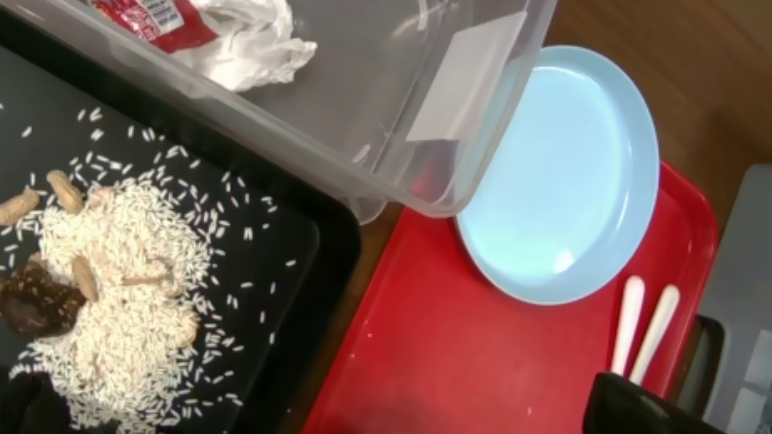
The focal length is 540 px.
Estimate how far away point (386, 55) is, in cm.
36.1
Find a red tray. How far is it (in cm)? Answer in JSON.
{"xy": [457, 384], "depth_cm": 38.6}
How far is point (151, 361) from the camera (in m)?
0.304
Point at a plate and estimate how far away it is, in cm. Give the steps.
Pixel: (553, 217)
Edges: (515, 295), (626, 77)
Span in pixels = √((626 − 515)² + (295 − 77)²) = 245 px
Real span ≈ 18.8 cm
Distance = focal length × real span ÷ span in pixels = 540 × 18.8 ÷ 245 = 41.4 cm
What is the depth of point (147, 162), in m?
0.304
